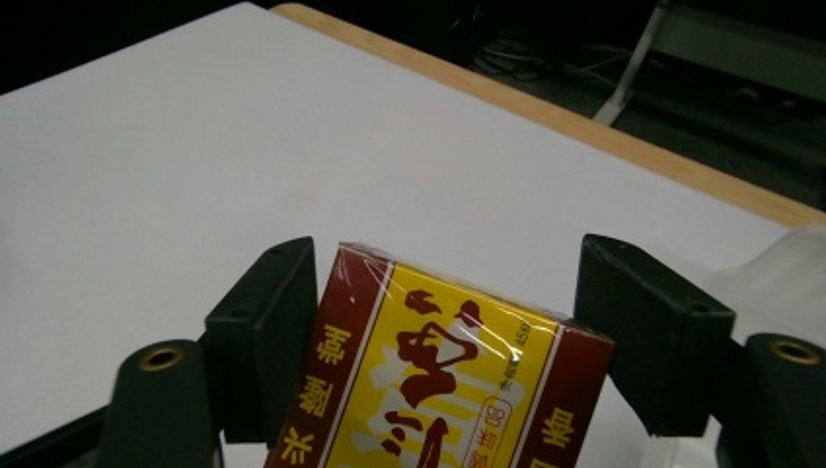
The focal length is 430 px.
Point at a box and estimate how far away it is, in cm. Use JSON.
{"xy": [454, 377], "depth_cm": 7.9}
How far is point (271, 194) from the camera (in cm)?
31.9
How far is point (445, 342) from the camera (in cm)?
7.9
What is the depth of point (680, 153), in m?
1.520
